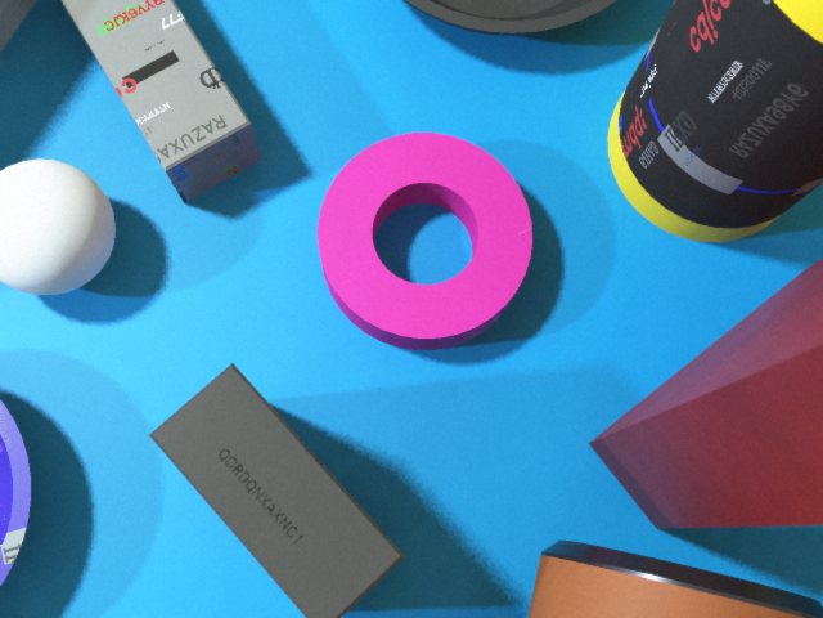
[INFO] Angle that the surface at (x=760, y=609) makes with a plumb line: 80 deg
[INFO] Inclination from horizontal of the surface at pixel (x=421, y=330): 0 deg
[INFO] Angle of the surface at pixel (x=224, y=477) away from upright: 90 deg
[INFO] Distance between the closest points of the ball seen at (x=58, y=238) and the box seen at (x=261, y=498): 2.3 inches
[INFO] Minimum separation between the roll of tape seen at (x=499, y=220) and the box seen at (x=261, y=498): 1.4 inches
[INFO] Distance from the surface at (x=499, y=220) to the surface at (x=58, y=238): 5.0 inches
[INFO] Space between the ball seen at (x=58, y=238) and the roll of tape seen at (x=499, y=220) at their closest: 2.4 inches
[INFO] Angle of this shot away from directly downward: 13 deg
